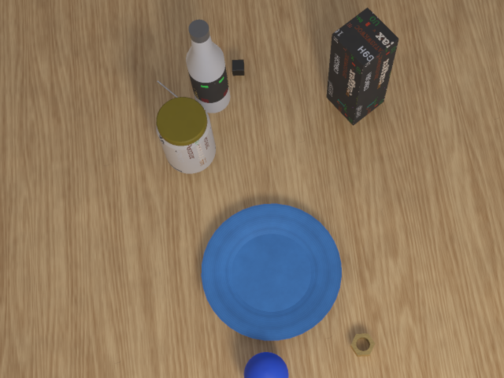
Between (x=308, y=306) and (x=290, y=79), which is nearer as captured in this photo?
(x=308, y=306)

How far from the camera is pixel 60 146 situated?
1.423 m

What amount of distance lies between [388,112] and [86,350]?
630mm

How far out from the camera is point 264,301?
1.315 metres

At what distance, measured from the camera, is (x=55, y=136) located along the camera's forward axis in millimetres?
1429

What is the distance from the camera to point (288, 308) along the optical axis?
1309 millimetres

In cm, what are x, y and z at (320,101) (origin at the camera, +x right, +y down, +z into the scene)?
(11.6, -15.0, 142.8)

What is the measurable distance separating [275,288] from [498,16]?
24.45 inches

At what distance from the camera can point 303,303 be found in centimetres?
130.8

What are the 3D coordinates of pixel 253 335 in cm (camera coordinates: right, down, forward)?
(0.2, 22.4, 128.6)

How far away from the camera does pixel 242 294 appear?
1.320 metres

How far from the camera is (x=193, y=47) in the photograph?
1.257 metres

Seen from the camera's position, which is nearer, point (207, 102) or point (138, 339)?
point (138, 339)

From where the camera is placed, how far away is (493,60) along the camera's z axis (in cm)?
143.9

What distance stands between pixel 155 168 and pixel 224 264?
206 millimetres

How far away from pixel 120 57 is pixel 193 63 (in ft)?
0.776

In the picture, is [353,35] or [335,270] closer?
[353,35]
